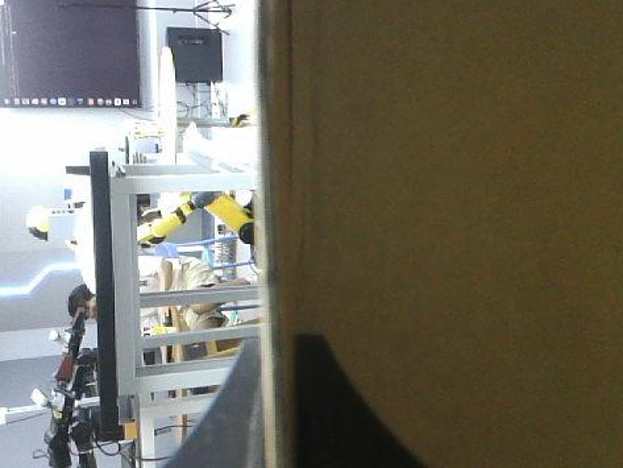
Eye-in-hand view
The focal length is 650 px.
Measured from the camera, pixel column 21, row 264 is 16 feet away.
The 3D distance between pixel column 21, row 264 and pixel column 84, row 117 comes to 4 feet.
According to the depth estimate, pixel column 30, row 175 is 16 feet from the camera.
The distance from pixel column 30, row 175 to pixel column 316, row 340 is 17 feet.
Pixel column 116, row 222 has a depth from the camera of 5 feet.
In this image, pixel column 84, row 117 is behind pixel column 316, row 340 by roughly 16 feet.
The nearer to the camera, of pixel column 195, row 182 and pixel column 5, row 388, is pixel column 195, row 182.
